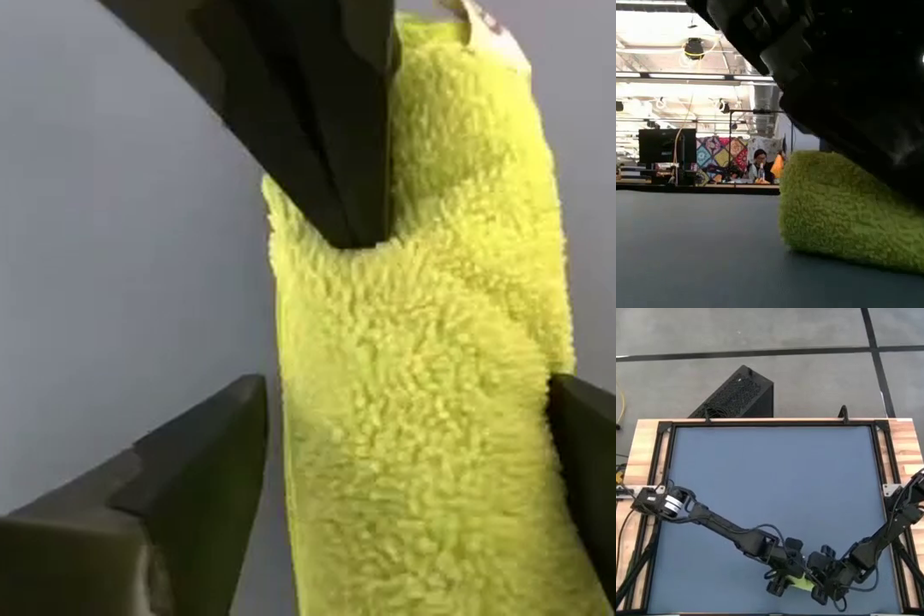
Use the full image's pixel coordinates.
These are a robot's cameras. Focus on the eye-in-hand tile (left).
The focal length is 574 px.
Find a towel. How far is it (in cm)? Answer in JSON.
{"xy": [420, 387], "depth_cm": 10.0}
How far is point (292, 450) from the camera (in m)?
0.106
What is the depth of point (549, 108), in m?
0.156
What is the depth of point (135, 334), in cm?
12.9
